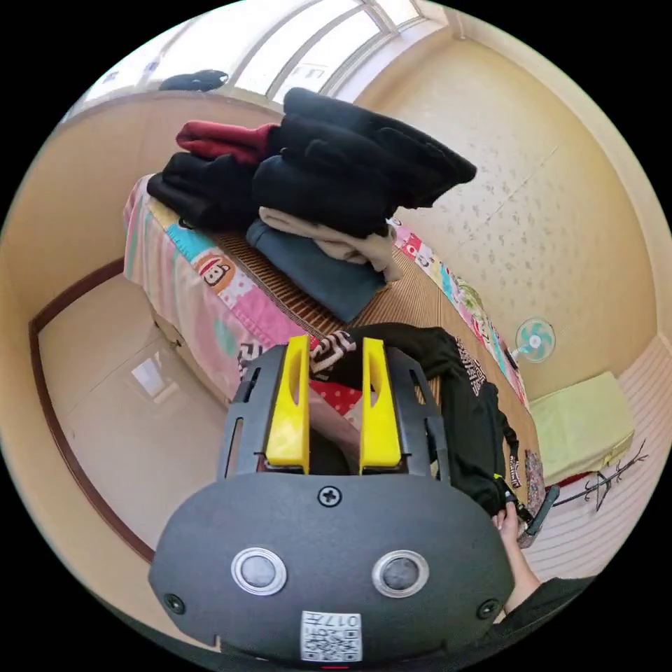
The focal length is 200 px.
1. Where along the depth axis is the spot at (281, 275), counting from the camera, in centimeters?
34.0
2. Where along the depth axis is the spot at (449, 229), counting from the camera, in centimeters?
146.2
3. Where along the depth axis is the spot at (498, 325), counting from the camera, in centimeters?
165.1
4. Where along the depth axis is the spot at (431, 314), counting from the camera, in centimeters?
71.1
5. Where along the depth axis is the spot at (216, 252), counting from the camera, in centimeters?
29.4
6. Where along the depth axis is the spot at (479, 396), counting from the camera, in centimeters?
56.4
